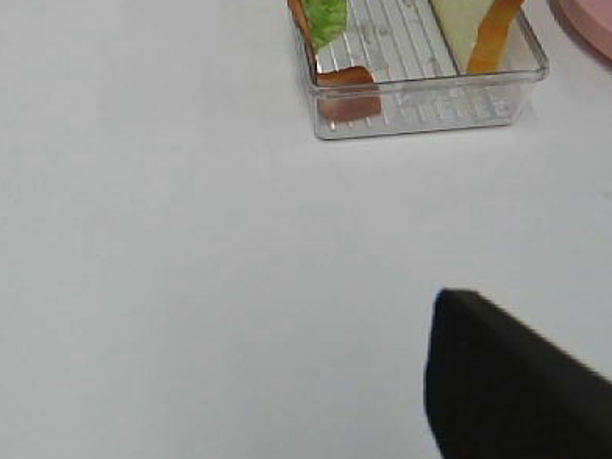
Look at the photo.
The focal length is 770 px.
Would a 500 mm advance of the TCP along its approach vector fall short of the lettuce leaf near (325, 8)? no
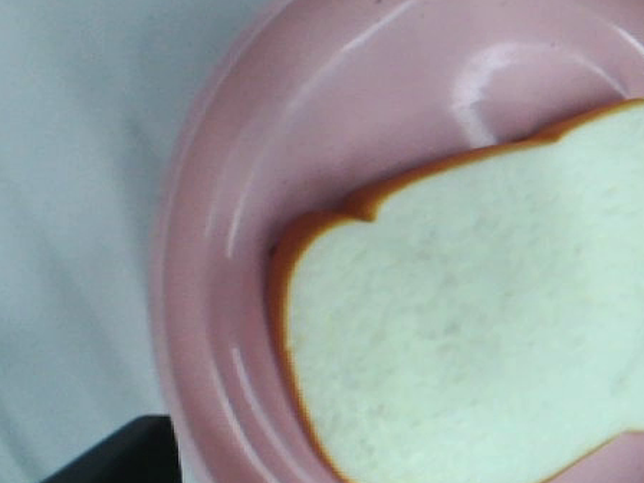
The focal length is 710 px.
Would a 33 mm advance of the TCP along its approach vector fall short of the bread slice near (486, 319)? yes
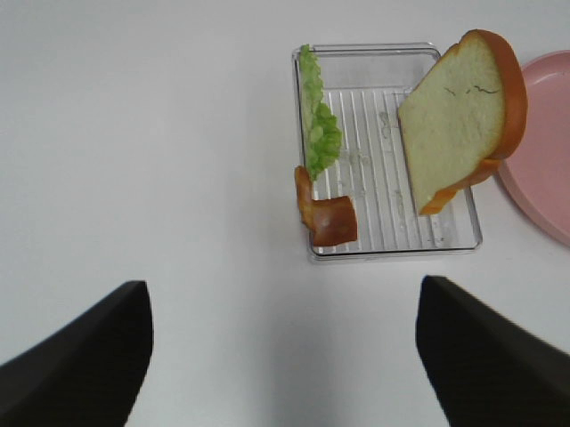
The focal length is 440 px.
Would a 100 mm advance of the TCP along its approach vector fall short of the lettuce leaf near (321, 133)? yes
